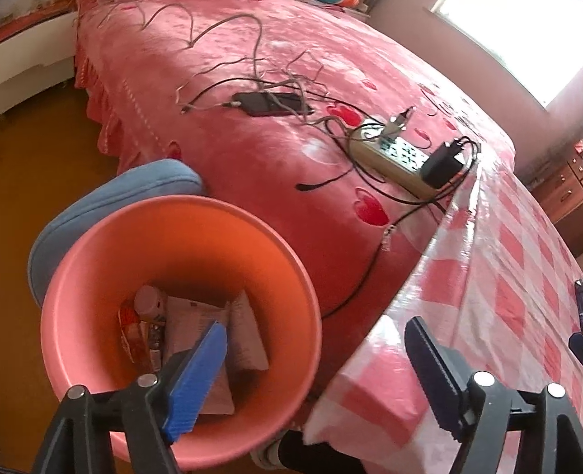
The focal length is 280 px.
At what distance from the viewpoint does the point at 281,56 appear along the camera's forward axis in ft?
1.891

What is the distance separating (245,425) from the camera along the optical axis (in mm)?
180

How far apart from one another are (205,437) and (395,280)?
0.248 meters

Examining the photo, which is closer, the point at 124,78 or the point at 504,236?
the point at 504,236

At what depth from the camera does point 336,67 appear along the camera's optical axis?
645 millimetres

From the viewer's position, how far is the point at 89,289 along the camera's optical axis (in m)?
0.191

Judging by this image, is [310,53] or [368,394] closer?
[368,394]

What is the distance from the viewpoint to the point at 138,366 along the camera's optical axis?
0.863ft

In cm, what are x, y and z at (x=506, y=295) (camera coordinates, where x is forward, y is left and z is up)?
(20.8, -21.0, -5.6)

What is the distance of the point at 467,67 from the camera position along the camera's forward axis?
182.6 cm

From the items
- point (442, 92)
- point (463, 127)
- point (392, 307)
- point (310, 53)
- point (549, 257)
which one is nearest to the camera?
point (392, 307)

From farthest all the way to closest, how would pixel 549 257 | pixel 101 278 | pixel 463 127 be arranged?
pixel 463 127, pixel 549 257, pixel 101 278

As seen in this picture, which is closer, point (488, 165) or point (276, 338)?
point (276, 338)

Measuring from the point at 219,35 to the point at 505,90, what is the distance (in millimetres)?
2526

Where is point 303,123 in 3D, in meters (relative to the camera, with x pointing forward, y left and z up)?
(0.414, -0.016, 0.180)

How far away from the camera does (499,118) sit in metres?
1.861

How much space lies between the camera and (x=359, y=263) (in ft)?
0.975

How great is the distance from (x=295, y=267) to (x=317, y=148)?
212 mm

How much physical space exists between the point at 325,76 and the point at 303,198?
42.9 centimetres

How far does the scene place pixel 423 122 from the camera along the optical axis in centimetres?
61.7

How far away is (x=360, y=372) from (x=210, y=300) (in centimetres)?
24.7

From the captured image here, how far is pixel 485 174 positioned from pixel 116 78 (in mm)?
767

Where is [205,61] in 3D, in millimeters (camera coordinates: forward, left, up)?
(439, 171, 337)
